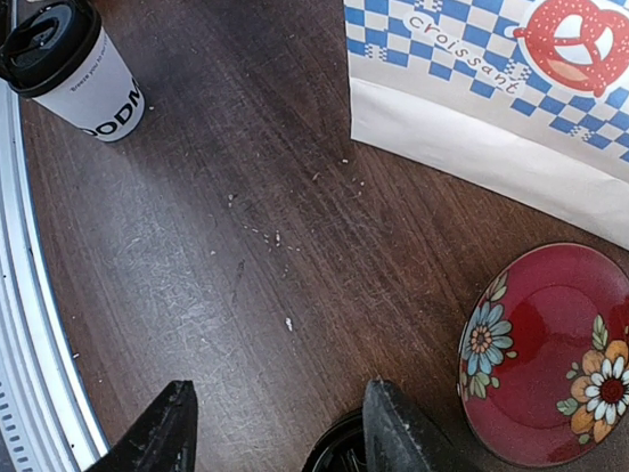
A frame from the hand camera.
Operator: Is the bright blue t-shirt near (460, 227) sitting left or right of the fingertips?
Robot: I can't tell, because I don't see any bright blue t-shirt.
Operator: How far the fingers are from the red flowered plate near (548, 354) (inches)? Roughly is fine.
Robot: The red flowered plate near (548, 354) is 9 inches away.
